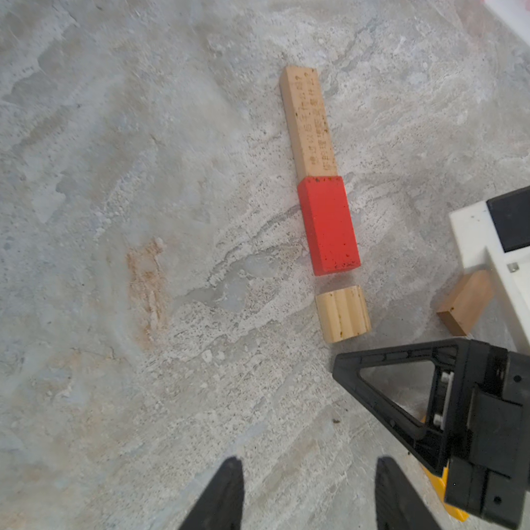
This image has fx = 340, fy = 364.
- Vertically, in the gripper's view, how far is the wooden block at pixel (303, 99) from the jaws' center line? Answer in a sentence.
- The wooden block at pixel (303, 99) is 8.6 centimeters up.
- Operator question: is the wood block at pixel (461, 309) to the gripper's left in this view? Yes or no?
- No.
- The wood block at pixel (461, 309) — how far ahead of the fingertips along the approach axis? Tell me briefly.
- About 15.5 centimeters.
- What's the forward offset of the wooden block at pixel (303, 99) from the fingertips along the tool axis? Tell me briefly.
- 19.1 centimeters in the pointing direction.
- Quick one: lateral offset from the jaws to the wooden block at pixel (303, 99)? Answer in a sentence.
- I'd say 0.5 centimeters to the left.
